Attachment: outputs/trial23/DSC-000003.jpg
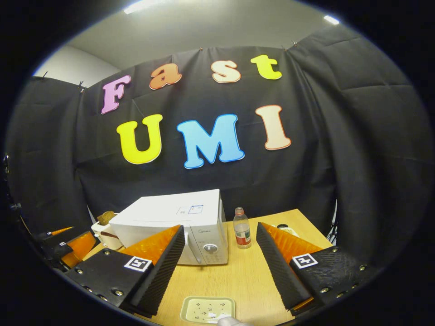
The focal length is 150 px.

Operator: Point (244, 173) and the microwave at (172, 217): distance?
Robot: About 0.507 meters.
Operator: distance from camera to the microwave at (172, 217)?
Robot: About 0.409 meters.
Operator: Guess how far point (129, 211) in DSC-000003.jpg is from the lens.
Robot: About 0.478 meters.
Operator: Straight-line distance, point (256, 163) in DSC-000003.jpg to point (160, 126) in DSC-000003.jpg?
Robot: About 0.617 meters.
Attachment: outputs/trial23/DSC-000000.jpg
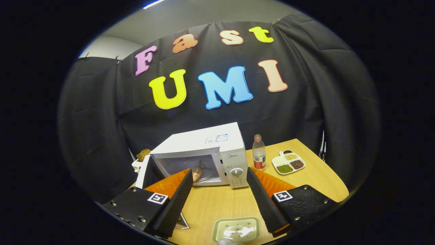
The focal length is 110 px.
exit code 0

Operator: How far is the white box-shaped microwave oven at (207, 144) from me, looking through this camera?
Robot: About 0.383 meters.
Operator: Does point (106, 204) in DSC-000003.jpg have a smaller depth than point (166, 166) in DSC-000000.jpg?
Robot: No.
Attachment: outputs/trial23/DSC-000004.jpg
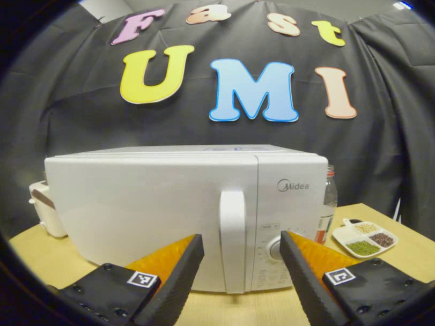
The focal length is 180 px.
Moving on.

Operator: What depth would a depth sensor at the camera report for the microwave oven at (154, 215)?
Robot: About 0.175 meters.
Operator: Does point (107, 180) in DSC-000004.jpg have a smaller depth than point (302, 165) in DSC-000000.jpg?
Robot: Yes.
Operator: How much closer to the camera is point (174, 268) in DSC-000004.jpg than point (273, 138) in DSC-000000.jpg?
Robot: 0.667 meters.
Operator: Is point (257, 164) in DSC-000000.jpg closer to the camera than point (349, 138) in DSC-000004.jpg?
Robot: Yes.
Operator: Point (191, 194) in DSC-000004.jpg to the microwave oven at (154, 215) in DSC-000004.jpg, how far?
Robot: About 0.056 meters.
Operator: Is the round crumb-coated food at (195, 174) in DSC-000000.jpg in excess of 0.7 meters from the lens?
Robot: No.
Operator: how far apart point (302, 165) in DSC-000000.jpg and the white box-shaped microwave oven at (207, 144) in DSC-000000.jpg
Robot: About 0.451 meters.
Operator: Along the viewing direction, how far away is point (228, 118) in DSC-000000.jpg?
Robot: About 0.764 meters.
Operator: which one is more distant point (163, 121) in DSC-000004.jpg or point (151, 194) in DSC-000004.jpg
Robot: Point (163, 121) in DSC-000004.jpg.
